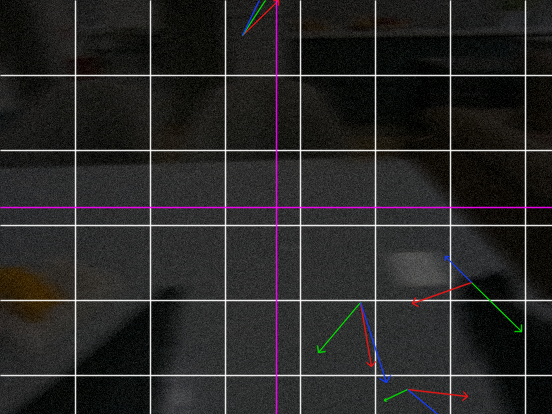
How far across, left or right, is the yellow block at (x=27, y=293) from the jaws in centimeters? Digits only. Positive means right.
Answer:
-30.2
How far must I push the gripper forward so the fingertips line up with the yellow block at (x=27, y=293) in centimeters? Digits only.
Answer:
22.1
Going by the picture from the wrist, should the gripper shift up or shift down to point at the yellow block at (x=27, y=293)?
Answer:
down
